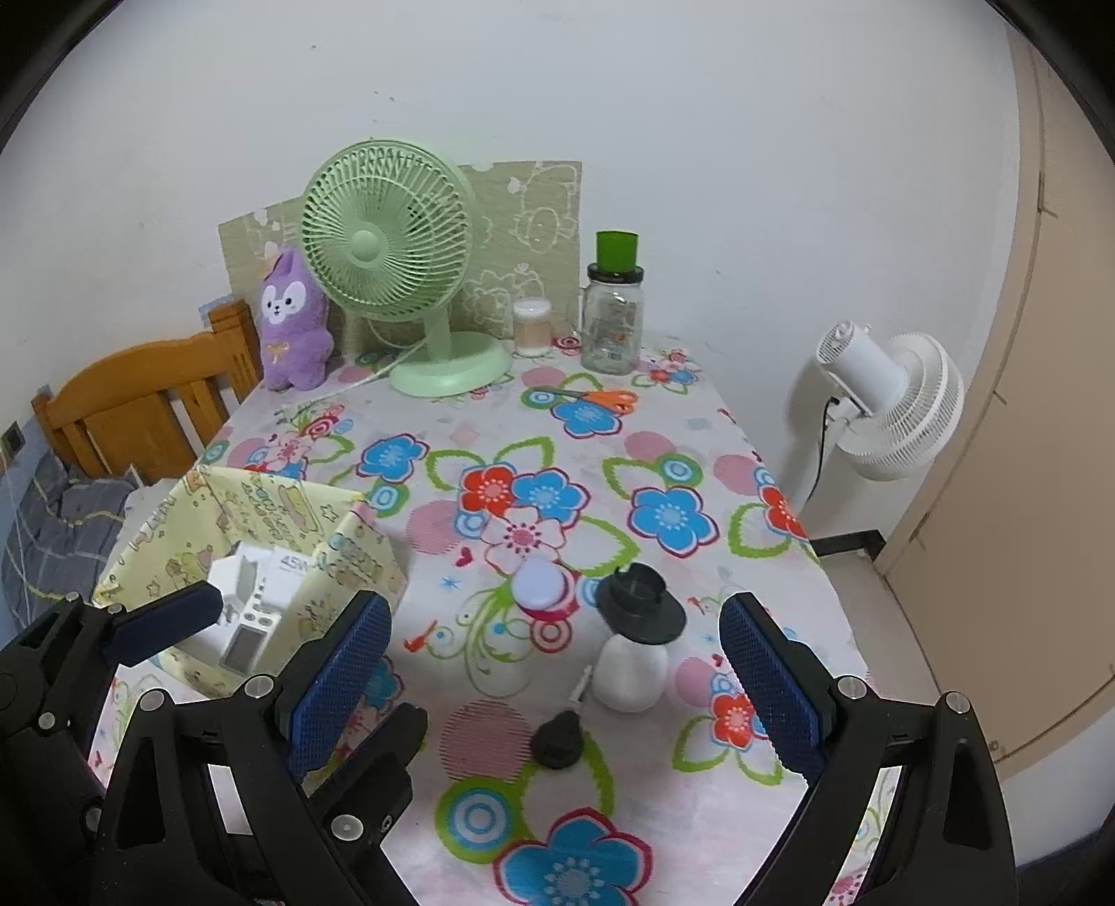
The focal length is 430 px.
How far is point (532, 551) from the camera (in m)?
0.336
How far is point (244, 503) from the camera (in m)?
0.279
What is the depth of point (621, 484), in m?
0.395
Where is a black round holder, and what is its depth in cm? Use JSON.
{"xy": [636, 605], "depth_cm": 27.1}
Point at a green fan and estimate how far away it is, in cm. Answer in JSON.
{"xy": [389, 215], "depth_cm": 34.1}
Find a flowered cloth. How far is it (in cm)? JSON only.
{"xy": [679, 797], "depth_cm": 19.1}
